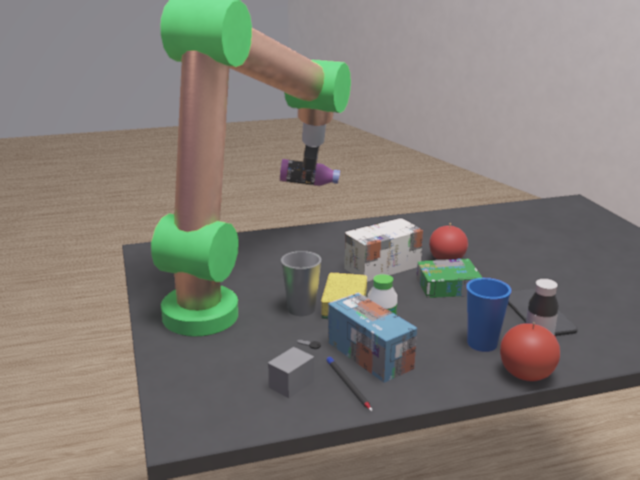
<question>How far does the camera sit from the block seen at [291, 372] (mm)? Answer in a sentence.</question>
<answer>The block seen at [291, 372] sits about 994 mm away.</answer>
<question>For my depth test, please say which of the spot at [397, 204] and the pen seen at [349, 383] is the farther object. Tell me briefly.</question>
<answer>Probably the spot at [397, 204].</answer>
<question>Measured from the camera, is the spot at [325, 32] farther than the spot at [382, 359]? Yes or no?</question>
<answer>yes</answer>
<question>Please report the distance between the lens and the spot at [320, 311]. [mm] Tell me briefly.</question>
<answer>1231 mm.</answer>
<question>Report the depth value at the box seen at [372, 336]. [mm] Tell me briefly.</question>
<answer>About 1035 mm from the camera.</answer>
<question>Compare the depth of the spot at [280, 88] and the spot at [290, 367]; which is closer to the camera? Answer in a sentence.</question>
<answer>The spot at [290, 367] is nearer.</answer>
<question>Now find how far the block seen at [291, 372] is from the pen seen at [349, 383]. [mm] Tell me briefly.</question>
<answer>Best guess: 90 mm.</answer>
